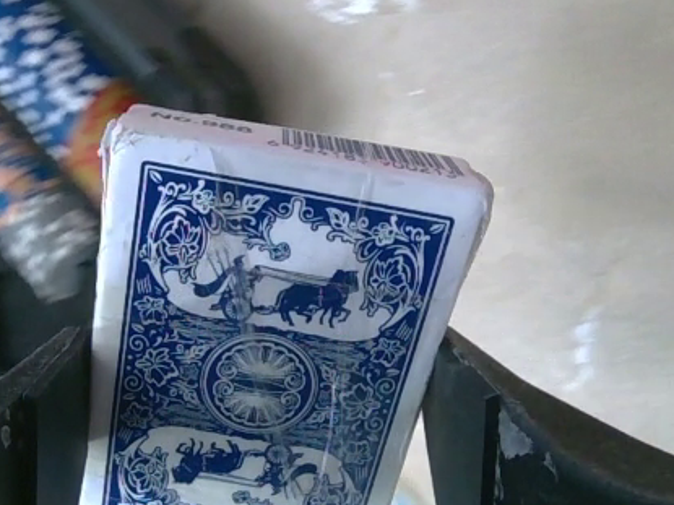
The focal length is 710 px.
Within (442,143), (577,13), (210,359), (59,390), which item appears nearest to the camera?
(59,390)

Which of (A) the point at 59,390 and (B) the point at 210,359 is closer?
(A) the point at 59,390

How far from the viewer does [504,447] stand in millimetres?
94

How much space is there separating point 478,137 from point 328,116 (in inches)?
2.19

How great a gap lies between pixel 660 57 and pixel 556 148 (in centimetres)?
3.6

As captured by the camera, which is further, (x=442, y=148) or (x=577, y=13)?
(x=442, y=148)

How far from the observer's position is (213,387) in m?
0.134

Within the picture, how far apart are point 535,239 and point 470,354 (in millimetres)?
111

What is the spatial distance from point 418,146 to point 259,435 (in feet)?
0.427

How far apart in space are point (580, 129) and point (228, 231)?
0.130 metres

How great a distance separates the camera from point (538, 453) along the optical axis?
8.4 centimetres

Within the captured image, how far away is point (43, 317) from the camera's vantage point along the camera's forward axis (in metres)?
0.320

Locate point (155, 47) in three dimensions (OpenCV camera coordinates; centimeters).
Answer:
(-6.0, -6.8, 23.0)

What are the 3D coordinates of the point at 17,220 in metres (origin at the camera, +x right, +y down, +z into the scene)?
(-0.120, -0.012, 0.253)

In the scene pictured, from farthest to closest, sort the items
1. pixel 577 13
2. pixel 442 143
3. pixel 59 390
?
1. pixel 442 143
2. pixel 577 13
3. pixel 59 390

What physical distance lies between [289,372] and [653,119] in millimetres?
131

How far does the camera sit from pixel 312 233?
0.405 ft

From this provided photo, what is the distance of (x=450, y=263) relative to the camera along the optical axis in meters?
0.126

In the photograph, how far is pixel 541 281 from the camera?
8.99 inches

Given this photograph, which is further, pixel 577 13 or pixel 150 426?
pixel 577 13

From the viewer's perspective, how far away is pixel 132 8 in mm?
241

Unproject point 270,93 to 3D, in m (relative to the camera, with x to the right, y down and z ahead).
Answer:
(-0.026, -0.059, 0.265)

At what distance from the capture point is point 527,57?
0.215 metres
